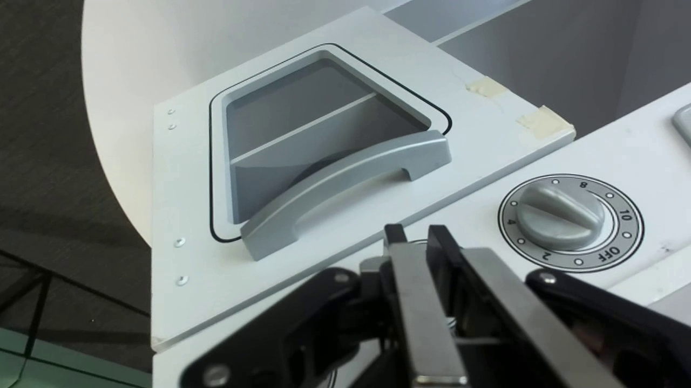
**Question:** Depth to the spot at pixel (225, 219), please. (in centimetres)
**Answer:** 24.7 cm.

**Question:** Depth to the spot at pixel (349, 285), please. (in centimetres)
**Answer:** 11.2 cm.

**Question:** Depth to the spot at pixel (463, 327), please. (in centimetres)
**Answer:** 13.7 cm.

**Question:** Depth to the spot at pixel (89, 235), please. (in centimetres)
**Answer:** 130.8 cm.

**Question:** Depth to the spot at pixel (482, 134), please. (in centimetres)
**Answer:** 23.2 cm.

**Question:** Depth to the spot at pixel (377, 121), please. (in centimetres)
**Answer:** 32.3 cm.

